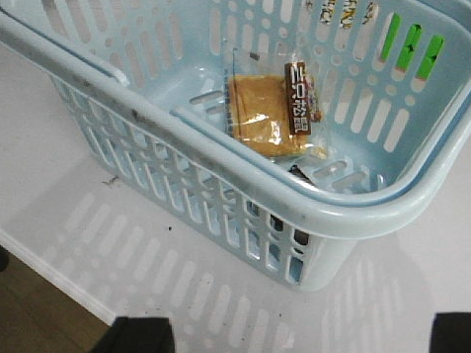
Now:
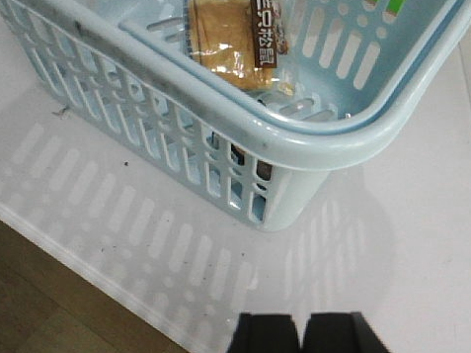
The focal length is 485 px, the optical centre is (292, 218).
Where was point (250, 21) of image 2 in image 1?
[285, 93]
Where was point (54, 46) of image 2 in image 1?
[109, 126]
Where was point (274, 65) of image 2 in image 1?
[307, 132]
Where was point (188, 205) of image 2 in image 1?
[227, 266]
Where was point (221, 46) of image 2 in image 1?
[258, 117]
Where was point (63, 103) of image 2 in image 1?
[113, 173]
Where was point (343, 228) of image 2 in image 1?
[378, 288]
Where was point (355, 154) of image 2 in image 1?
[390, 223]
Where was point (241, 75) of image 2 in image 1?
[277, 142]
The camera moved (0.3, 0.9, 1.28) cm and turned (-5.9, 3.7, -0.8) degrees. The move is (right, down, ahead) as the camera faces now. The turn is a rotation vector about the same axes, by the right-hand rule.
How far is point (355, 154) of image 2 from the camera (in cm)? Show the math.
Same point in image 1: (390, 223)
Lens distortion: small
With the camera's turn undone = (390, 223) rotated by (5.9, -3.7, 0.8) degrees = (358, 174)
Parallax in y = 174 - 154 = 20 px
Pixels from centre = 174 - 218 = -44 px
Depth = (focal length * move down - pixels from centre * move ahead) / parallax = (485 * 0.9 - (-44) * 1.28) / 20 = (436.5 - (-56.32)) / 20 = 492.82 / 20 = 24.6 cm
